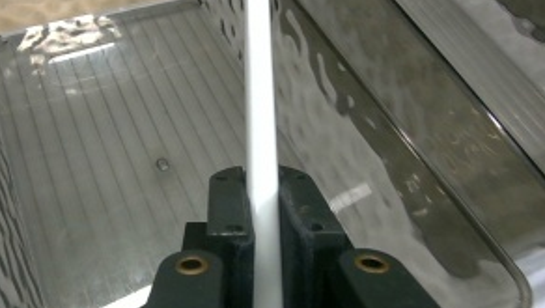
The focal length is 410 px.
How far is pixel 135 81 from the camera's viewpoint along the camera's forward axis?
0.242 metres

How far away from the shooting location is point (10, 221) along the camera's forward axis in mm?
159

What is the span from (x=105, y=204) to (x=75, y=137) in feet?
0.150

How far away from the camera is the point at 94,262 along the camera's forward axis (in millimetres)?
179

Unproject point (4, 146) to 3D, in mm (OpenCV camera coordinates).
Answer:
(-143, -4, 201)

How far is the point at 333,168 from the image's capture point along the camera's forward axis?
0.209 m

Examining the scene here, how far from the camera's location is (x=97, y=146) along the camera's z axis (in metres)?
0.213

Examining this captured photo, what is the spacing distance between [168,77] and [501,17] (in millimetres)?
247

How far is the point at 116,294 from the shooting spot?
0.174 metres

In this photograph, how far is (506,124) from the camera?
28.6cm

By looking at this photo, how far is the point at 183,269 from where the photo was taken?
6.9 centimetres

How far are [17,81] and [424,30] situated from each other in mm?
285

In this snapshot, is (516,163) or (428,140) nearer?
(516,163)

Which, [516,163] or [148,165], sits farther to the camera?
[148,165]

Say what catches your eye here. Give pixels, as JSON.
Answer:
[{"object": "white chopstick", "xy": [260, 88]}]

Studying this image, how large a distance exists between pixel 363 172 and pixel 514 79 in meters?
0.189

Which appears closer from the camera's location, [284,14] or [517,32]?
[284,14]

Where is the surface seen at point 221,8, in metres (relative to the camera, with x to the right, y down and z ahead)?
(-0.034, -0.095, 0.268)
